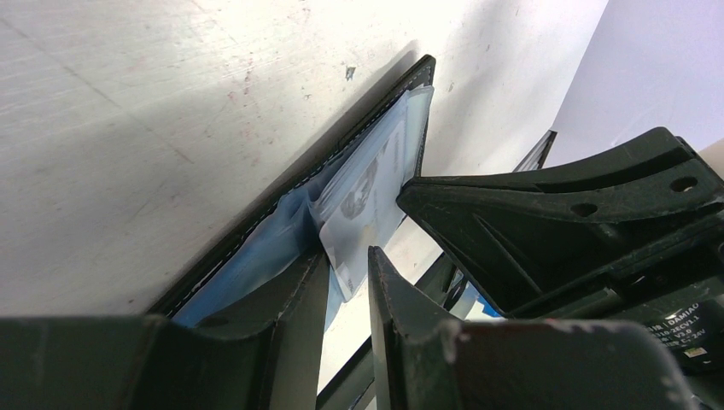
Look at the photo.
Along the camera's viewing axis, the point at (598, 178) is 160 millimeters out.
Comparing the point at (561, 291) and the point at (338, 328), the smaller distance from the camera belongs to the point at (561, 291).
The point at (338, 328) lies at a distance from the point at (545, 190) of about 141 millimeters.
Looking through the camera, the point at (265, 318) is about 76 millimeters away.
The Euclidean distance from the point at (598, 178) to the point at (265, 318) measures 154 millimeters.
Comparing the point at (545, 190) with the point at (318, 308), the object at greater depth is the point at (545, 190).
